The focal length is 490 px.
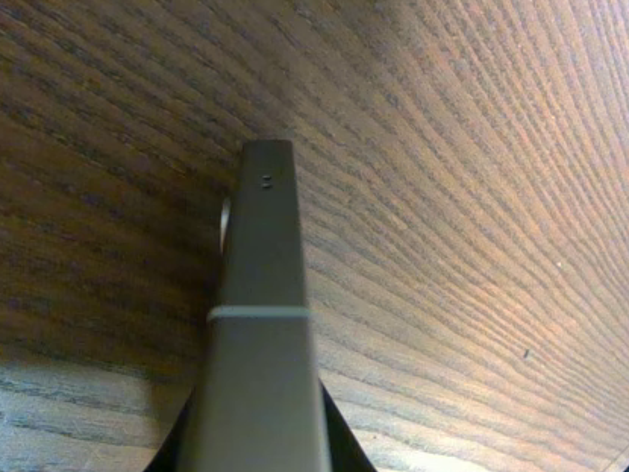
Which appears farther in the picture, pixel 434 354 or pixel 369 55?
pixel 434 354

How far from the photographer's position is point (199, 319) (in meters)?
0.092

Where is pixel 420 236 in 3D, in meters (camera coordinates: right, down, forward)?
(0.026, 0.000, 0.124)

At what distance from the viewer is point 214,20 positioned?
0.070 metres

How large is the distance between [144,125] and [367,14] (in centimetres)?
4.4

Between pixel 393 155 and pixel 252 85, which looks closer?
pixel 252 85

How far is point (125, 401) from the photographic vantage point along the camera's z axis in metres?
0.090

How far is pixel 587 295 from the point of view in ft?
0.697

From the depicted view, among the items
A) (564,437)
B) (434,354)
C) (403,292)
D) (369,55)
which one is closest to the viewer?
(369,55)

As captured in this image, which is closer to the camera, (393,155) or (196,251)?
(196,251)

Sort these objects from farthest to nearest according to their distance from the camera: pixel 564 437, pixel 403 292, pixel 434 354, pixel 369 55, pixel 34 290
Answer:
pixel 564 437 → pixel 434 354 → pixel 403 292 → pixel 369 55 → pixel 34 290

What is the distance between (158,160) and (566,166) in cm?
12.9

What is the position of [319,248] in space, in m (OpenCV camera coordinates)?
(0.001, 0.002, 0.104)

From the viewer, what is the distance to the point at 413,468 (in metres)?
0.182

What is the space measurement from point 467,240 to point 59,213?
10.5 cm

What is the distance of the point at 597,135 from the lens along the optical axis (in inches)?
6.27

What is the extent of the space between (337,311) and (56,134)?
0.242ft

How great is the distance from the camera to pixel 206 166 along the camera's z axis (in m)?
0.080

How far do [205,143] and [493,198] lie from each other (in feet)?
0.290

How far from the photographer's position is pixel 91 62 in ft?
0.205

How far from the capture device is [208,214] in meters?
0.084

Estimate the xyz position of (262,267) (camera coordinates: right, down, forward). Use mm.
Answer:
(-7, 4, 68)

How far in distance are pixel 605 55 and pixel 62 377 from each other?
155 mm
